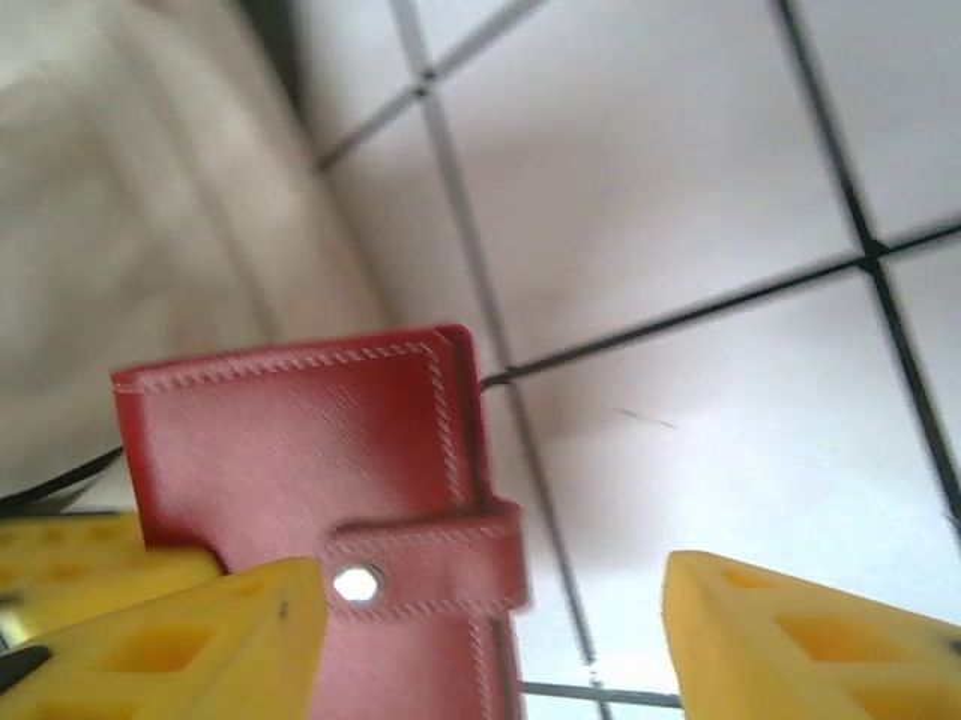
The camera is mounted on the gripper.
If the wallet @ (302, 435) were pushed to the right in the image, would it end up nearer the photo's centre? yes
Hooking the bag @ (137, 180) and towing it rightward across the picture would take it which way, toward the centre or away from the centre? toward the centre
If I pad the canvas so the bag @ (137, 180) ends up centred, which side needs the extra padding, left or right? left
